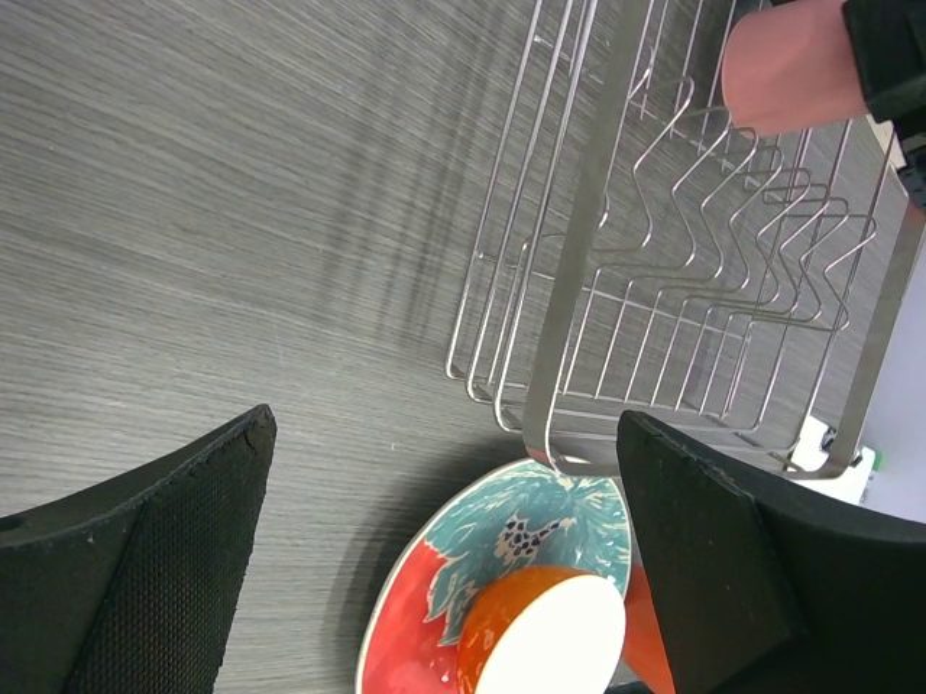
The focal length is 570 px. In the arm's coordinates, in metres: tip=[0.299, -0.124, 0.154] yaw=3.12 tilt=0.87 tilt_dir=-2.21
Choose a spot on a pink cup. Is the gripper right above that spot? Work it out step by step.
Pink cup: at (789, 78)
Spot straight below the gripper: (281, 339)
Gap right in the picture ≈ 0.284 m
Gap up in the picture ≈ 0.138 m
Picture right, in the arm's axes = (cos(yaw), sin(yaw)) = (cos(3.12), sin(3.12)) = (-1.000, 0.022)
Picture up, in the arm's axes = (-sin(yaw), cos(yaw)) = (-0.022, -1.000)
Move = gap right × picture right + gap up × picture up = 0.284 × (-1.000, 0.022) + 0.138 × (-0.022, -1.000) = (-0.287, -0.132) m
Goal = tip + move = (0.299, -0.124) + (-0.287, -0.132) = (0.012, -0.256) m
Distance to move = √((-0.287)² + (-0.132)²) = 0.316 m
Lined up (within 0.02 m)? 0.316 ≥ 0.02, so no
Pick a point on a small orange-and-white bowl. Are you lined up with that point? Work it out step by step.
Small orange-and-white bowl: at (544, 629)
Spot straight below the gripper: (281, 339)
Gap right in the picture ≈ 0.113 m
Gap up in the picture ≈ -0.163 m
Picture right, in the arm's axes = (cos(yaw), sin(yaw)) = (cos(3.12), sin(3.12)) = (-1.000, 0.022)
Picture up, in the arm's axes = (-sin(yaw), cos(yaw)) = (-0.022, -1.000)
Move = gap right × picture right + gap up × picture up = 0.113 × (-1.000, 0.022) + (-0.163) × (-0.022, -1.000) = (-0.109, 0.165) m
Goal = tip + move = (0.299, -0.124) + (-0.109, 0.165) = (0.190, 0.041) m
Distance to move = √((-0.109)² + 0.165²) = 0.198 m
Lined up (within 0.02 m)? 0.198 ≥ 0.02, so no
